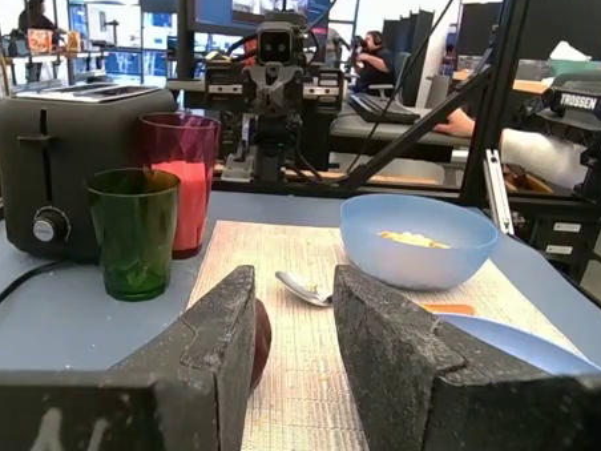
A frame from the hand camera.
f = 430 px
The overall length of the green cup works out to 13 centimeters.
Measured across, the green cup comes to 7 centimeters.
The depth at the placemat is 30 centimeters.
The distance of the green cup at 137,233 from the placemat at 302,415 is about 20 centimeters.
